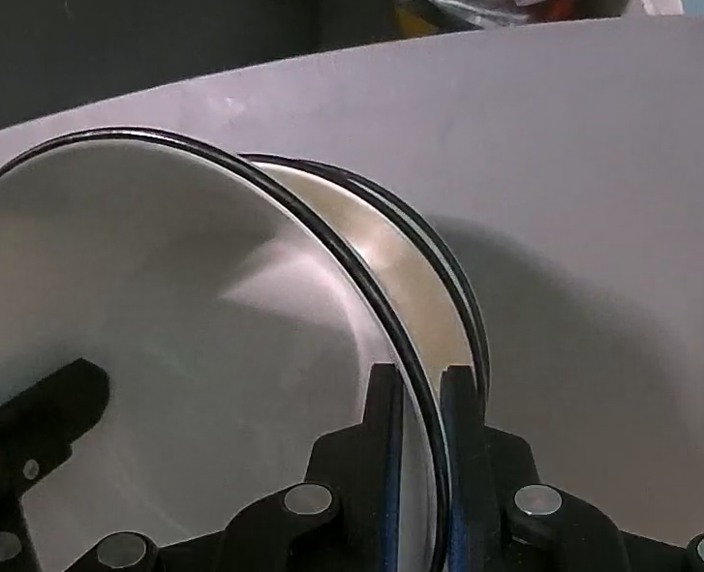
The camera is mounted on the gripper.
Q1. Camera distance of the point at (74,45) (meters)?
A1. about 0.457 m

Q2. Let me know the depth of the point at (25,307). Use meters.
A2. about 0.123 m

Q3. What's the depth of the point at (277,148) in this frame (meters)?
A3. about 0.203 m

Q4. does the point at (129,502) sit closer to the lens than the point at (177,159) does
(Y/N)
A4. N

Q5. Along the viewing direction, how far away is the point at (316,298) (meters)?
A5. about 0.131 m

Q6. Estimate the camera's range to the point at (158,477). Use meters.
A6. about 0.149 m

